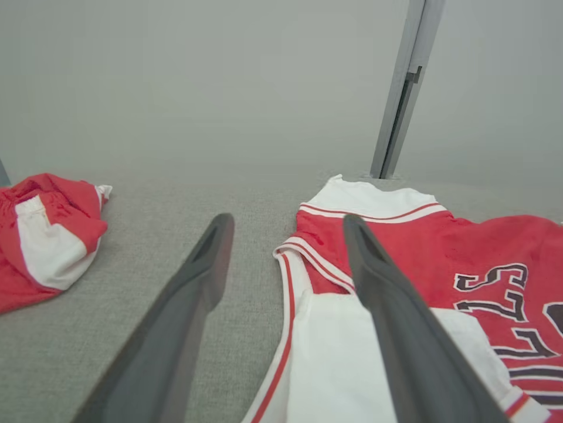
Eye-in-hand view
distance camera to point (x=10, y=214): 25.5 centimetres
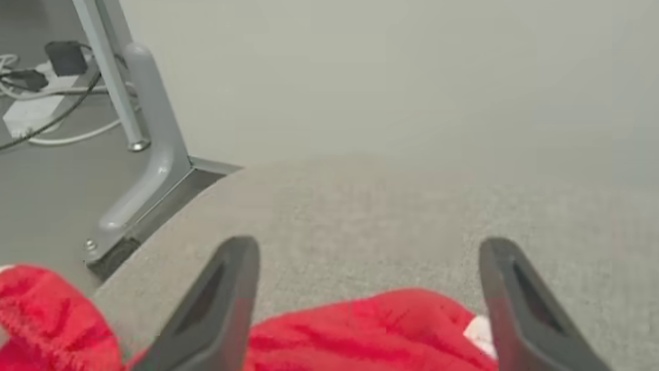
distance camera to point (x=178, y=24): 71.4 centimetres
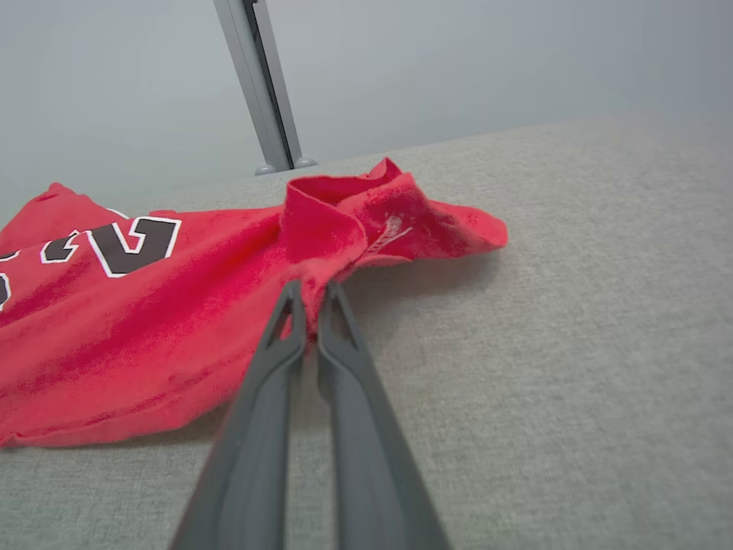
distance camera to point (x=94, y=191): 61.2 centimetres
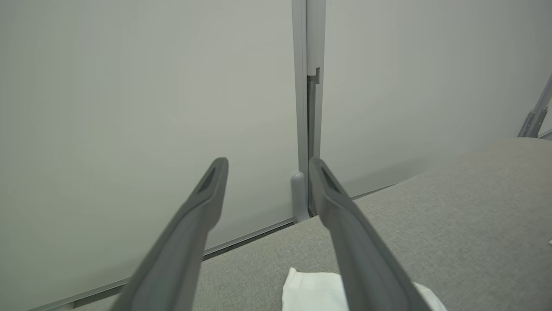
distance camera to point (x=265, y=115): 46.7 centimetres
